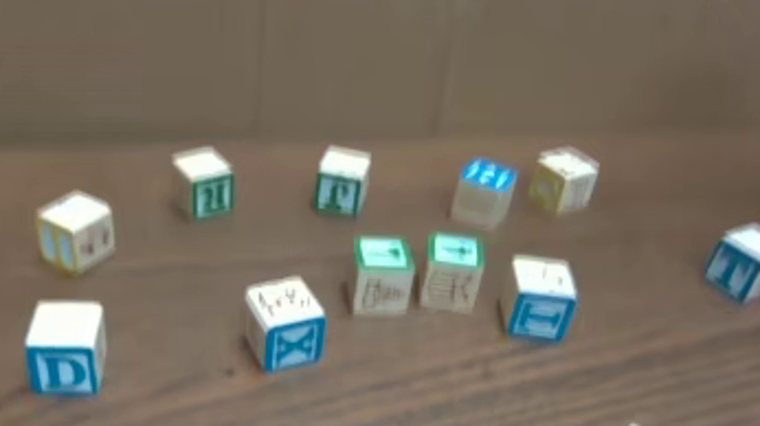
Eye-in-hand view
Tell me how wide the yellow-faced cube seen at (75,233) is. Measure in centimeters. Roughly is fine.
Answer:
Just about 5 centimeters.
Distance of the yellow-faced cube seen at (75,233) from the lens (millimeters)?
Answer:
382 millimeters or so.
